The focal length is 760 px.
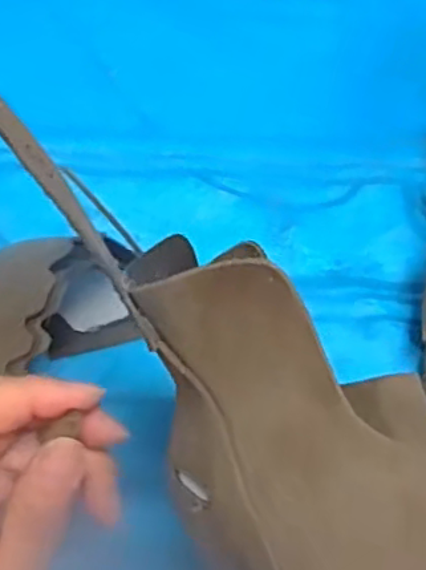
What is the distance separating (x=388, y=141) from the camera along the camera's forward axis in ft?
1.965

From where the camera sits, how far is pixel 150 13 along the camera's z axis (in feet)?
2.328

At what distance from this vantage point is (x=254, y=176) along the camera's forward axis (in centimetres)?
55.7

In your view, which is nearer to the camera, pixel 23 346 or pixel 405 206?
pixel 23 346

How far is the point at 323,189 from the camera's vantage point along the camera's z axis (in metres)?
0.551

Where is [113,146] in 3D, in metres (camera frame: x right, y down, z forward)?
(-0.074, -0.103, 0.565)

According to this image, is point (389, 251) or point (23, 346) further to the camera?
point (389, 251)

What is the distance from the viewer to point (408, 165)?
22.69 inches

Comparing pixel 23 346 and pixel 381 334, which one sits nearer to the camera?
pixel 23 346

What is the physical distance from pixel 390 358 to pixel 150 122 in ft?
0.886

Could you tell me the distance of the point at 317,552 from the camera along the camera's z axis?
0.193 meters

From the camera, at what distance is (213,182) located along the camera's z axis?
1.796ft

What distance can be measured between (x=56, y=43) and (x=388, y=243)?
13.97 inches

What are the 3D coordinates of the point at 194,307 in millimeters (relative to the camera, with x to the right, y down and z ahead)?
(-5, 6, 202)

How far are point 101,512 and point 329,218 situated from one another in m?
0.309

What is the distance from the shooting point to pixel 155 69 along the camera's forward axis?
25.69 inches

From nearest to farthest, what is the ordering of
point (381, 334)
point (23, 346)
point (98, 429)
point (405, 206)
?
point (98, 429) < point (23, 346) < point (381, 334) < point (405, 206)

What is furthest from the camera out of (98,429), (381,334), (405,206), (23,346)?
(405,206)

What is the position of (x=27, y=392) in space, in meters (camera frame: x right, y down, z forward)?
(-0.058, 0.033, 0.237)

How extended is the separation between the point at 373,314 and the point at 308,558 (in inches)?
11.66

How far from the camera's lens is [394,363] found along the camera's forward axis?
1.491 ft

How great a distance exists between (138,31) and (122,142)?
174 millimetres

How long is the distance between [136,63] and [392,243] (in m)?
0.289
